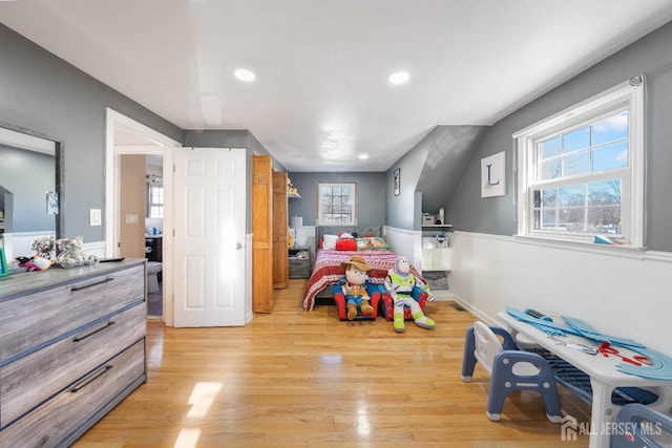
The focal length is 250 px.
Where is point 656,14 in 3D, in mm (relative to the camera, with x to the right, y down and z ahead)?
(1671, -1094, 1327)

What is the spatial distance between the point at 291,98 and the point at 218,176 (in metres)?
1.27

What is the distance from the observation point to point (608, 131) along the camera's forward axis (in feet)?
5.90

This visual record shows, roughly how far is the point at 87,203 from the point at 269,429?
195 centimetres

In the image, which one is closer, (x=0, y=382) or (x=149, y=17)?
(x=0, y=382)

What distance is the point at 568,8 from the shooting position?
128cm

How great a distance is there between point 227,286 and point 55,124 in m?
1.92

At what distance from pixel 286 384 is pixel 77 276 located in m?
1.45

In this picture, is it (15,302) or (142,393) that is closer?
(15,302)

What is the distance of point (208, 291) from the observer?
2848 millimetres

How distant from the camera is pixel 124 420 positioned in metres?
1.56

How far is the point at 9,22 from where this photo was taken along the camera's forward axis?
1.33 metres

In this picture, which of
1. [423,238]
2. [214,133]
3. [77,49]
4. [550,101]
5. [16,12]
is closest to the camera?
[16,12]

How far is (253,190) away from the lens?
3.24 meters

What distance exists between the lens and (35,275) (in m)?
1.32

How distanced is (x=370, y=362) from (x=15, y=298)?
2.17 m

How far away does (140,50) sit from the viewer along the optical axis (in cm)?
157

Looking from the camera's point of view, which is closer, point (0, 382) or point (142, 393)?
point (0, 382)

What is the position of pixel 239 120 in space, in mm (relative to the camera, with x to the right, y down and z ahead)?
(-1009, -1091, 2674)

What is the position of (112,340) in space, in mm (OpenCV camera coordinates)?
(-1382, 722, 1577)

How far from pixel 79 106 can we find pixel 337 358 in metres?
2.71

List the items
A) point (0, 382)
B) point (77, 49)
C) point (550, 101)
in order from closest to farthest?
point (0, 382) < point (77, 49) < point (550, 101)

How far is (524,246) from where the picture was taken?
7.97ft
